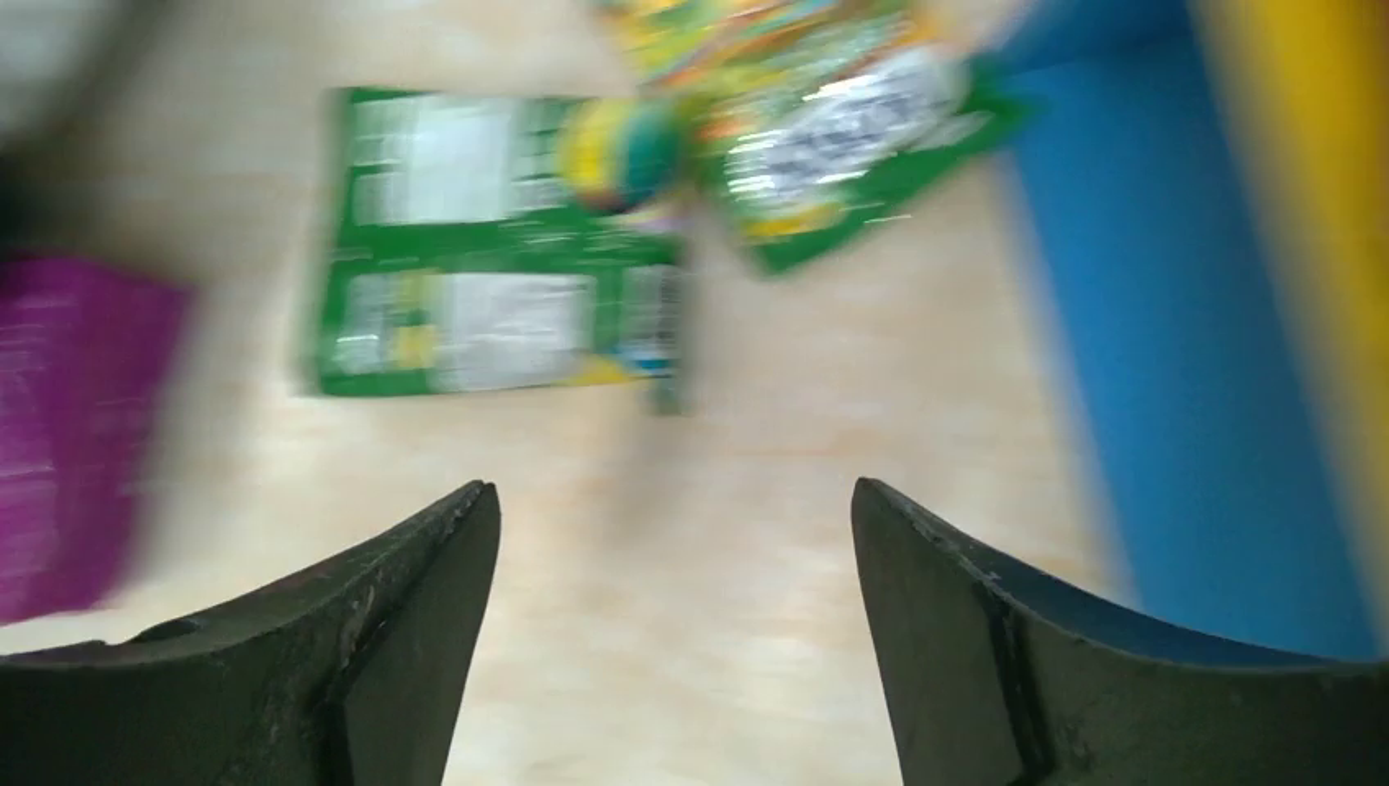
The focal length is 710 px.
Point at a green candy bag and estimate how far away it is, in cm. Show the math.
Position in the image: (503, 279)
Edges: (331, 241), (679, 255)
Size in the image = sqrt((679 - 331)^2 + (255 - 241)^2) = 348 px
Physical size: about 15.2 cm
Depth = focal length * physical size / size in the image = 710 * 15.2 / 348 = 31.0 cm
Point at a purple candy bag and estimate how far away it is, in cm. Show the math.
Position in the image: (89, 320)
Edges: (94, 264), (94, 603)
Size in the image = 603 - 264 = 339 px
Physical size: about 13.0 cm
Depth = focal length * physical size / size in the image = 710 * 13.0 / 339 = 27.2 cm
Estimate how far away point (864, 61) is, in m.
0.300
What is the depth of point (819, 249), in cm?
31.0
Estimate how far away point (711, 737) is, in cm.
30.6
